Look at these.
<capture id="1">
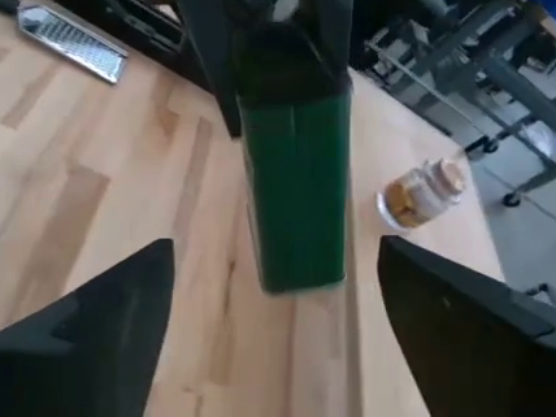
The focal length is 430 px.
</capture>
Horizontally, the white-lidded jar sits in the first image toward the right.
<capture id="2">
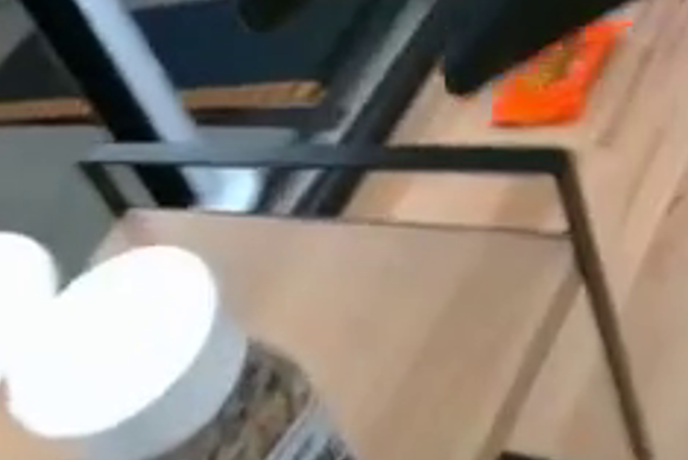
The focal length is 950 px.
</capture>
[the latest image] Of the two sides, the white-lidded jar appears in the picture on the left.
